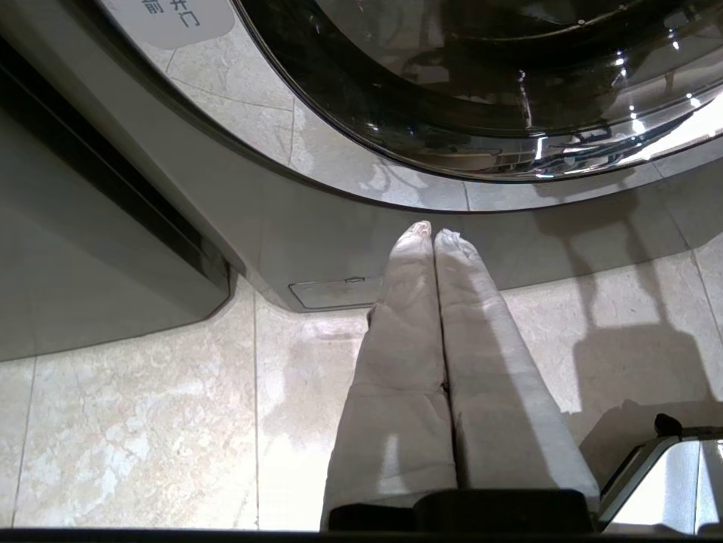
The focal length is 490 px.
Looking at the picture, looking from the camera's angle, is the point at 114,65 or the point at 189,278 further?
the point at 189,278

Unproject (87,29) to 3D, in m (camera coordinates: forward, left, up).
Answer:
(0.238, 0.128, 0.113)

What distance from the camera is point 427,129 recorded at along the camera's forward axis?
345 mm

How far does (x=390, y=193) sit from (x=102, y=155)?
25.0 cm

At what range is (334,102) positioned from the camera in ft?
0.951

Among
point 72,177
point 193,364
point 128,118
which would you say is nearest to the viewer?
point 128,118

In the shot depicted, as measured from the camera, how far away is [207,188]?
1.242ft

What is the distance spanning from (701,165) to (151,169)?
45.9cm

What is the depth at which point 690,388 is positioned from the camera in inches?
25.28

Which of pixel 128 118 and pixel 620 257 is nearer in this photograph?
pixel 128 118

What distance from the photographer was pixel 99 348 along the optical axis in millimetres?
750

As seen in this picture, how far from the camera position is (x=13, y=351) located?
70.7 cm

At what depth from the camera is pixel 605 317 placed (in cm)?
68.7

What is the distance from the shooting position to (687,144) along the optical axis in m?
0.355

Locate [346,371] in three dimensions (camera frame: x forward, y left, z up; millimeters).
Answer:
(705, 21, -142)

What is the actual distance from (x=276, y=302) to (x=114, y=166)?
0.952 ft

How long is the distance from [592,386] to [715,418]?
163 mm

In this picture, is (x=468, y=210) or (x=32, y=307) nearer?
(x=468, y=210)

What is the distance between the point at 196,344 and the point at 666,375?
0.669m

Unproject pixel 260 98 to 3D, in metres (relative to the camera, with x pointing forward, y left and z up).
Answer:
(0.276, 0.055, 0.095)

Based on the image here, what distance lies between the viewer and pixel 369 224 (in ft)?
1.476

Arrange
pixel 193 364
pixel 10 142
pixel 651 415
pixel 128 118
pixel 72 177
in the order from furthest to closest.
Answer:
pixel 193 364, pixel 651 415, pixel 72 177, pixel 10 142, pixel 128 118

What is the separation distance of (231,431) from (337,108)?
53.9 centimetres
